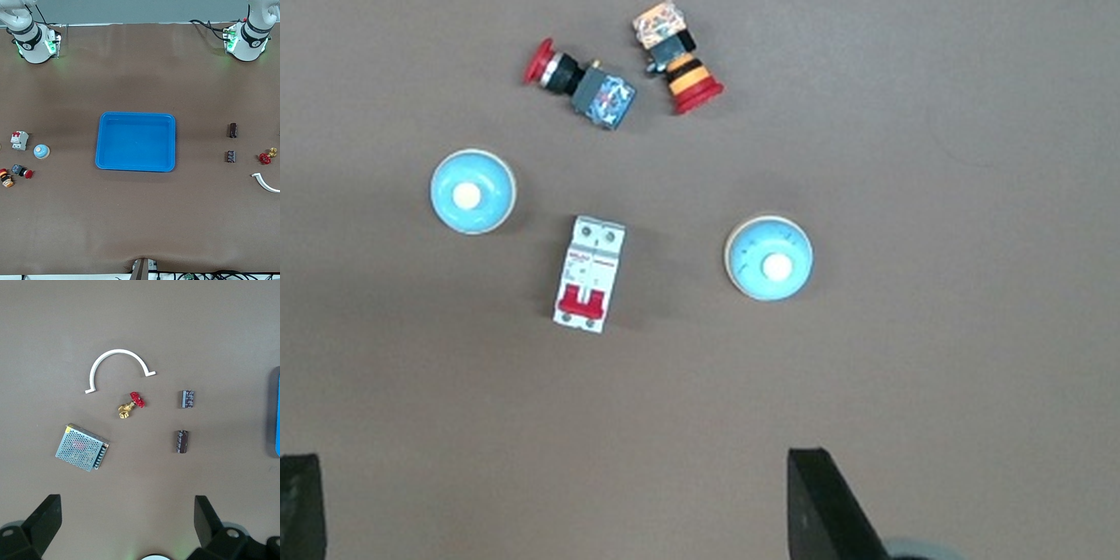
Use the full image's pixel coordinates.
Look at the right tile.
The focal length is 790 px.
**How far forward, along the gripper's axis, is the bell @ (x=770, y=259) from the tips of the jaws? (in millimetres) Digits only.**
393

**Is the bell @ (x=770, y=259) to the gripper's left or to its right?**
right

